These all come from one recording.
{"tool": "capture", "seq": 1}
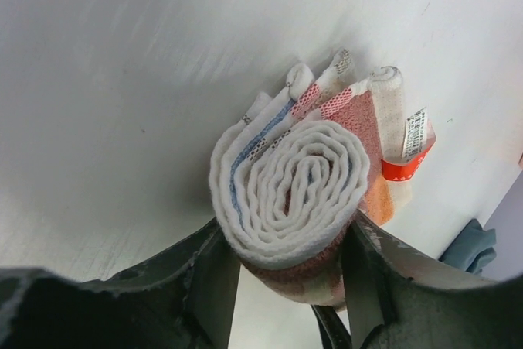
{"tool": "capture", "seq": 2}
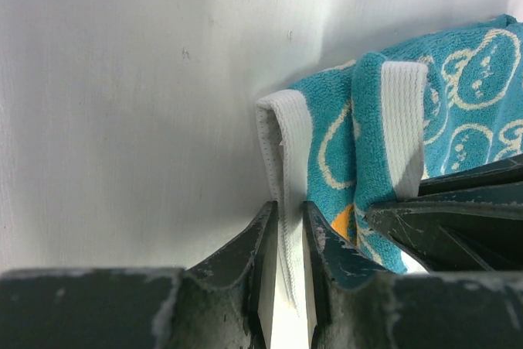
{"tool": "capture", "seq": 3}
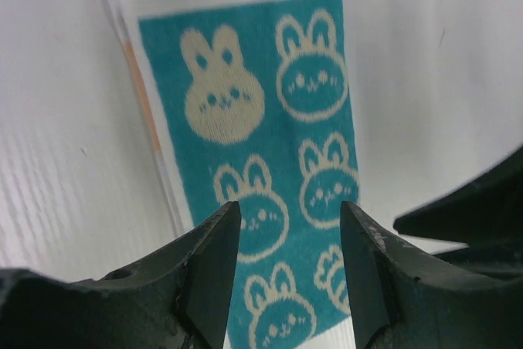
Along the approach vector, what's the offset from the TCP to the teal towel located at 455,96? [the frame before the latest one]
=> Close to 76 millimeters.
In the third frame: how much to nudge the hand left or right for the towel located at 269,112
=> Roughly 13 millimeters to the left.
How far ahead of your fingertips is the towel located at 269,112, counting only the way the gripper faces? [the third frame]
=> 84 millimeters forward.
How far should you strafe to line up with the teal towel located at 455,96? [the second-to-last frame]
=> 98 millimeters to the right, roughly.
